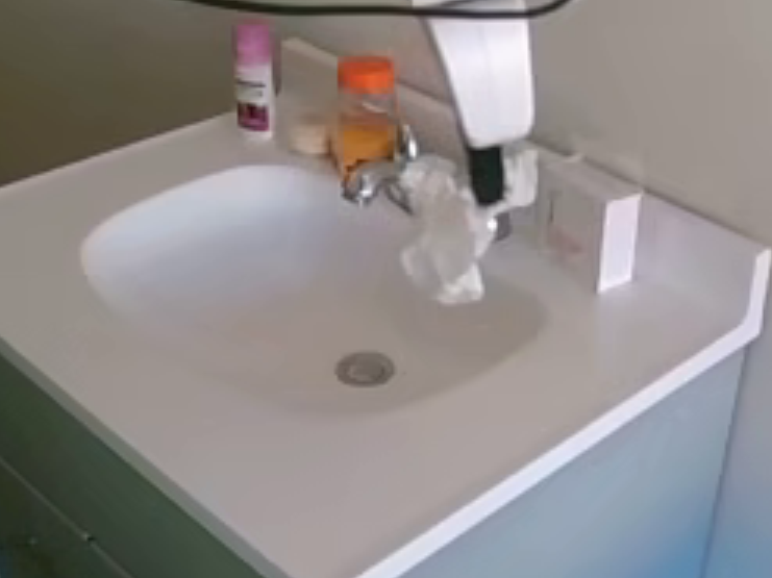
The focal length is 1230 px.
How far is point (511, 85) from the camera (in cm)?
63.0
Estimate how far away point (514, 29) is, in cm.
61.6
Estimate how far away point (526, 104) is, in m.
0.64
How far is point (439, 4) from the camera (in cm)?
61.5
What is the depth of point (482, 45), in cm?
61.6
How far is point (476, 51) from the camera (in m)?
0.62
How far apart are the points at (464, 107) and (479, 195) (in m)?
0.15
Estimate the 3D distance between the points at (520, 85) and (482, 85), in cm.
2.0
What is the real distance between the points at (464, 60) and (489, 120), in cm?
3.5
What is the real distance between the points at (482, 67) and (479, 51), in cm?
0.8
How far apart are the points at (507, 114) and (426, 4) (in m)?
0.07
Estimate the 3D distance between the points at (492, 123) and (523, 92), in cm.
2.3
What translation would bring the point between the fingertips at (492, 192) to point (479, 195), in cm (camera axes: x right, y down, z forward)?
-0.8, 0.3, -1.0
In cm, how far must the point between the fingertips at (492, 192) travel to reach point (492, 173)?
2.3
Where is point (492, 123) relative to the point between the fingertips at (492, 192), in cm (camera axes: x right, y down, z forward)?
-0.1, -1.4, -14.6
